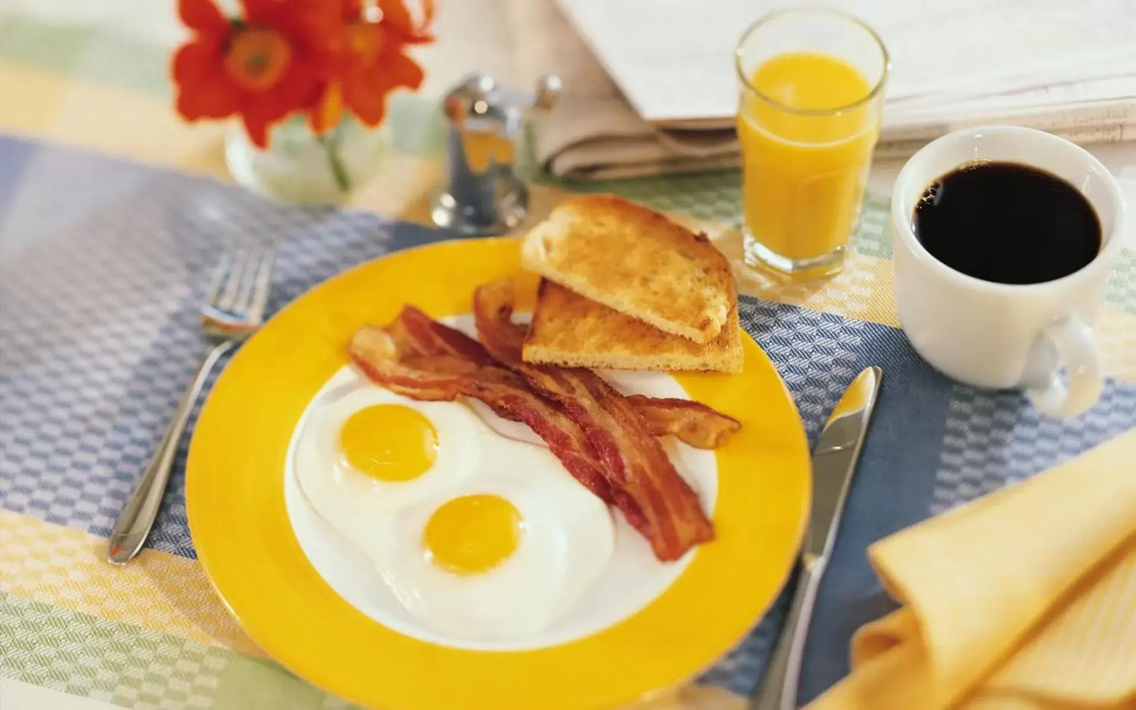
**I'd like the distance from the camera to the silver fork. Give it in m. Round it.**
Estimated at 0.78m.

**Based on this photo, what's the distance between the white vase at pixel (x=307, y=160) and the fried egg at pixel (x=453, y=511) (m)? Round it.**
0.25m

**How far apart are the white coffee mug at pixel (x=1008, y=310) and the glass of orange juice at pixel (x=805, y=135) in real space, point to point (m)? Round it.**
roughly 0.13m

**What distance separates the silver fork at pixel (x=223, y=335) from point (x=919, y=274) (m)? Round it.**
I get 0.32m.

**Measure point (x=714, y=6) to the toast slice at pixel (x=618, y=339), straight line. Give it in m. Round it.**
About 0.23m.

